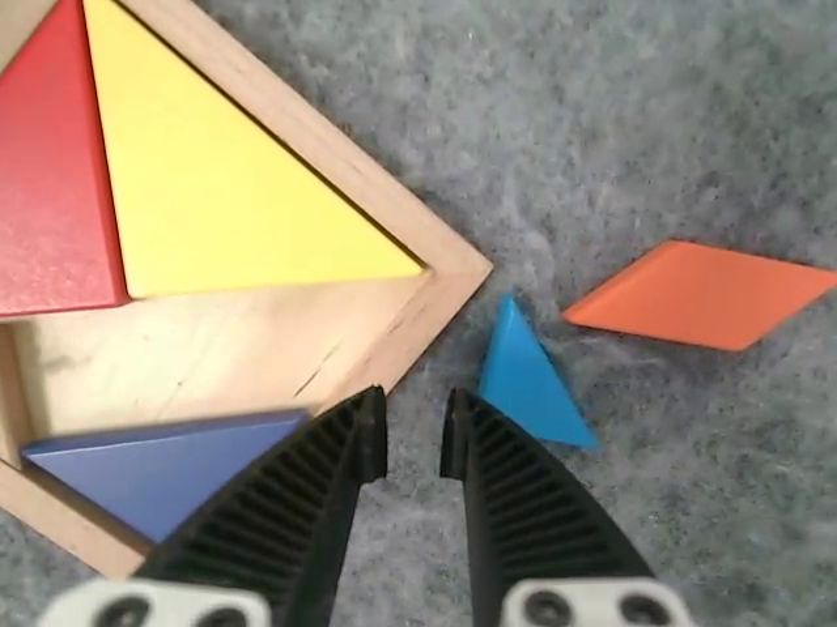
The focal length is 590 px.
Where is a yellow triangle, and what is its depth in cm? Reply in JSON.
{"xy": [222, 212], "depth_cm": 13.5}
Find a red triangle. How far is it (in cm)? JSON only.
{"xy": [59, 244], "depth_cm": 13.2}
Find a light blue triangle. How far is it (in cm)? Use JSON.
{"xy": [521, 384], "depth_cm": 15.0}
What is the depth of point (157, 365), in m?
0.146
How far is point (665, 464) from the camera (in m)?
0.166
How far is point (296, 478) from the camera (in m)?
0.099
